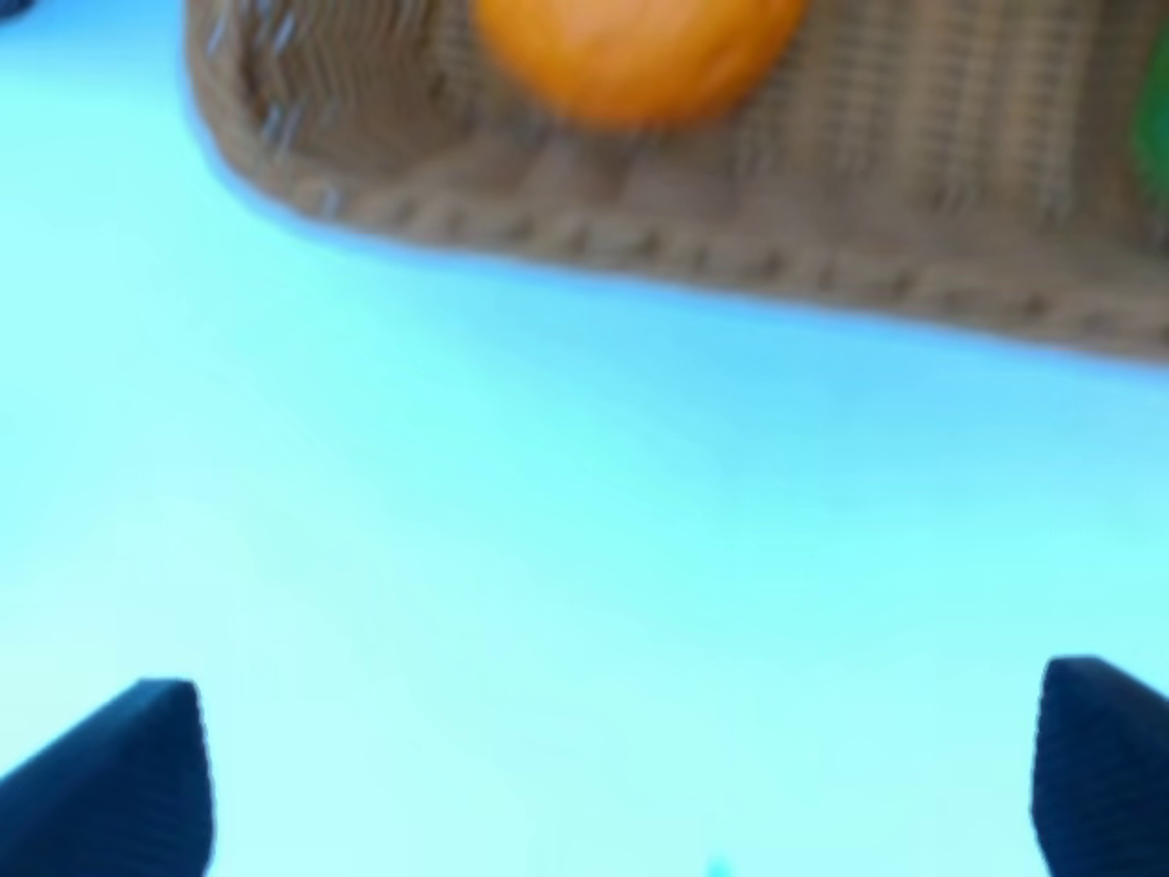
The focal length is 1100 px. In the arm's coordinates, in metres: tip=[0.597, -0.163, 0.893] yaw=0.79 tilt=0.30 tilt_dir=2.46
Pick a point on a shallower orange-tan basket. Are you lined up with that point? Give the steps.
Shallower orange-tan basket: at (926, 165)
Going straight down, the gripper lands at: (619, 508)
Offset right in the image ~ 0.072 m
Offset up in the image ~ 0.082 m
Image right, in the arm's axes = (cos(yaw), sin(yaw)) = (cos(0.79), sin(0.79)) = (0.704, 0.710)
Image up, in the arm's axes = (-sin(yaw), cos(yaw)) = (-0.710, 0.704)
Move = offset right * image right + offset up * image up = 0.072 * (0.704, 0.710) + 0.082 * (-0.710, 0.704) = (-0.008, 0.109) m
New position = tip + move = (0.597, -0.163) + (-0.008, 0.109) = (0.589, -0.054) m
Distance to move = sqrt((-0.008)**2 + 0.109**2) = 0.109 m
Lined up (within 0.02 m)? 0.109 >= 0.02, so no
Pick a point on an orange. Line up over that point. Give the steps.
Orange: at (607, 63)
Going straight down, the gripper lands at: (619, 508)
Offset right in the image ~ -0.003 m
Offset up in the image ~ 0.095 m
Image right, in the arm's axes = (cos(yaw), sin(yaw)) = (cos(0.79), sin(0.79)) = (0.704, 0.710)
Image up, in the arm's axes = (-sin(yaw), cos(yaw)) = (-0.710, 0.704)
Move = offset right * image right + offset up * image up = -0.003 * (0.704, 0.710) + 0.095 * (-0.710, 0.704) = (-0.070, 0.065) m
New position = tip + move = (0.597, -0.163) + (-0.070, 0.065) = (0.527, -0.098) m
Distance to move = sqrt((-0.070)**2 + 0.065**2) = 0.096 m
Already lined up (within 0.02 m)? 0.096 >= 0.02, so no
